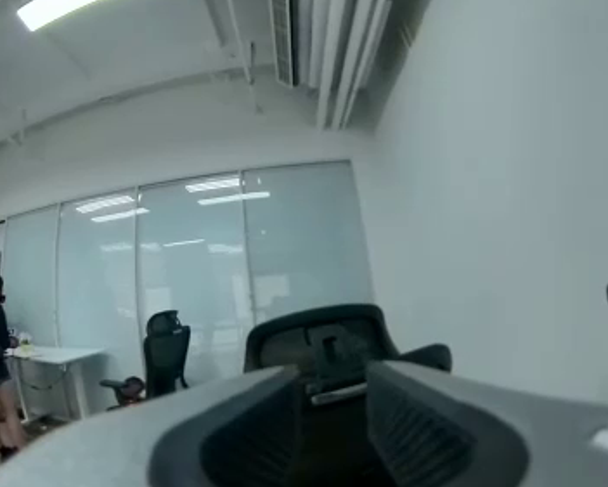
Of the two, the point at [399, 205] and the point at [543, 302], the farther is the point at [399, 205].
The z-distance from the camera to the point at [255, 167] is 2.40 meters.
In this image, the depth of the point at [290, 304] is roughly 2.20 meters.
